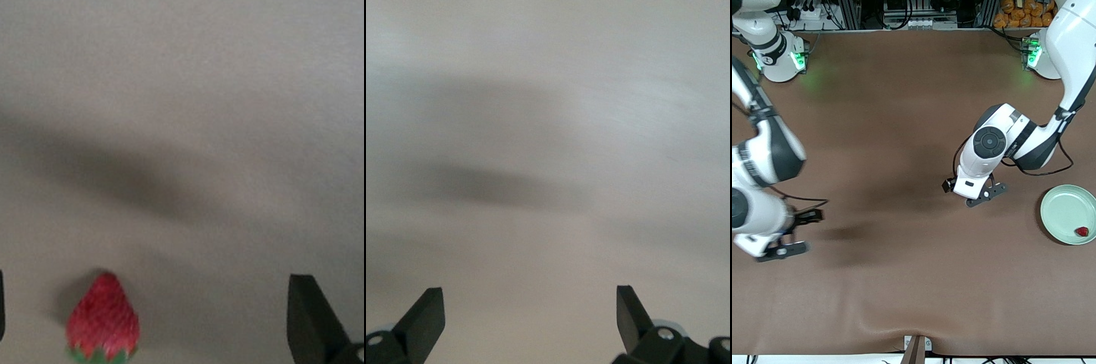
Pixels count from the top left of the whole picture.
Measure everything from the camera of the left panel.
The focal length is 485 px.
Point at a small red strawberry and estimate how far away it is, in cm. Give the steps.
Pixel: (104, 320)
Endpoints: (80, 363), (127, 298)
Size in the image = sqrt((127 - 80)^2 + (363 - 298)^2) = 80 px
Actual size ≈ 3.6 cm
Depth = focal length * actual size / size in the image = 485 * 3.6 / 80 = 21.8 cm
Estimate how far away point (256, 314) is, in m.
0.220
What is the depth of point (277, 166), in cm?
20.3
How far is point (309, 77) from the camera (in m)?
0.194
